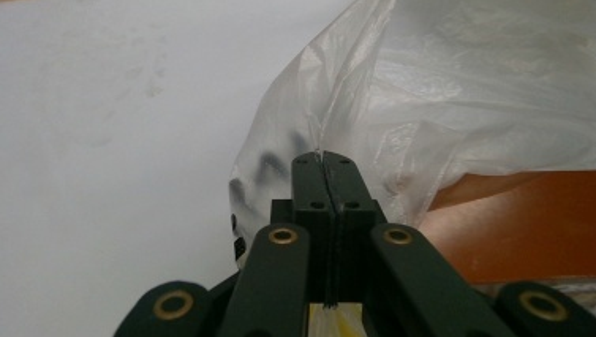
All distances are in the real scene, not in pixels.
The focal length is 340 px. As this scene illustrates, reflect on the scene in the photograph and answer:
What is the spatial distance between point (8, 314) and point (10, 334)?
0.034ft

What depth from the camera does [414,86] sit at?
0.812 feet

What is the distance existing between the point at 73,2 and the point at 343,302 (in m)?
0.38

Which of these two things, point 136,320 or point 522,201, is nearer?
point 136,320

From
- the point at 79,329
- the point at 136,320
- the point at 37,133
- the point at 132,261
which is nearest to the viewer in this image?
the point at 136,320

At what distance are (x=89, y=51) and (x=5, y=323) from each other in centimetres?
21.4

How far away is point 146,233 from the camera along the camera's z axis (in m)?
0.18

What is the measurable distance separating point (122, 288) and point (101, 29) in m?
0.24

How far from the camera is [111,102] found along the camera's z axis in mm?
244

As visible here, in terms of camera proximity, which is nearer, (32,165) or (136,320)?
(136,320)

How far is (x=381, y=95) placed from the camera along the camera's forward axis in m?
0.24

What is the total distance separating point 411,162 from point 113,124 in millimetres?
197

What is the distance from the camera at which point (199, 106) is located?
0.25 metres

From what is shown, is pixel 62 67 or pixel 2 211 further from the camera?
pixel 62 67

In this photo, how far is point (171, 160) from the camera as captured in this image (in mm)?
215

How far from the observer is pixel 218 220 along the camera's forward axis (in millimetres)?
192

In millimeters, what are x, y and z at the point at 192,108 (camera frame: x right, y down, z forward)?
(-77, -44, 245)

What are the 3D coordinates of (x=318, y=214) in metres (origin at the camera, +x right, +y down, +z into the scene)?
(0.005, 0.011, 0.081)

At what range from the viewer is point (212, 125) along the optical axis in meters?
0.23

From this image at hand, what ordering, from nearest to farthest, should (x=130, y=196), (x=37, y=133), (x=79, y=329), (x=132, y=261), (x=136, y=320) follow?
(x=136, y=320)
(x=79, y=329)
(x=132, y=261)
(x=130, y=196)
(x=37, y=133)

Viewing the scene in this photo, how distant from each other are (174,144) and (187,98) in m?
0.04

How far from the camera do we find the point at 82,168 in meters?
0.21

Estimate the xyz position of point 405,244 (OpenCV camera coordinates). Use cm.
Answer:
(2.2, 1.6, 7.1)
